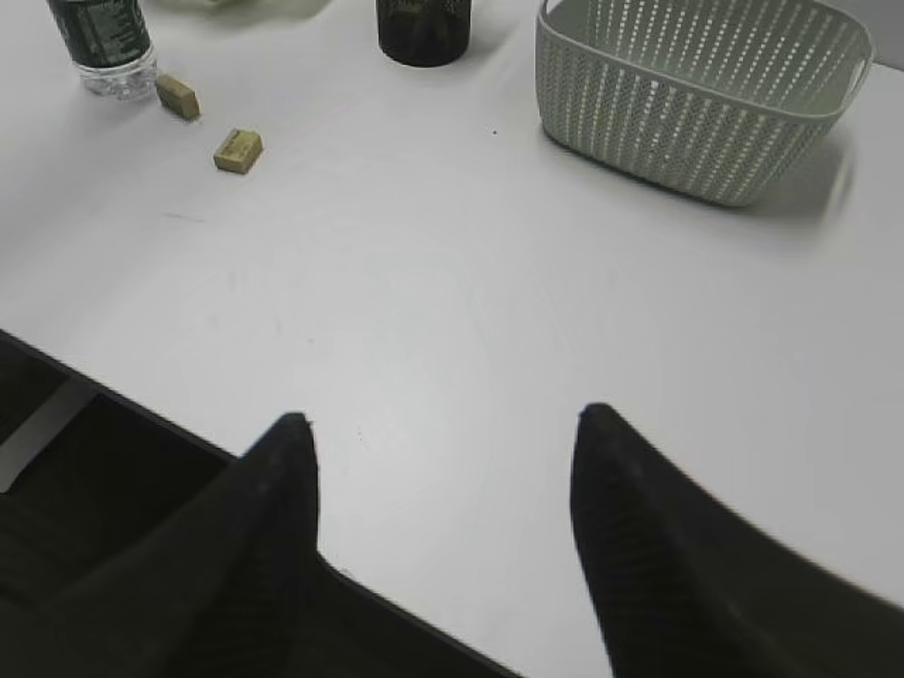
<question>Should a rope on the basket at (x=701, y=98) be pulled rightwards to centre it in the frame?
[A] yes
[B] no</question>
<answer>[B]</answer>
<question>Sweeping sideways from the photo's centre, which direction gets you to the basket at (x=701, y=98) before you hit the edge, right or left?
[A] left
[B] right</question>
<answer>[B]</answer>
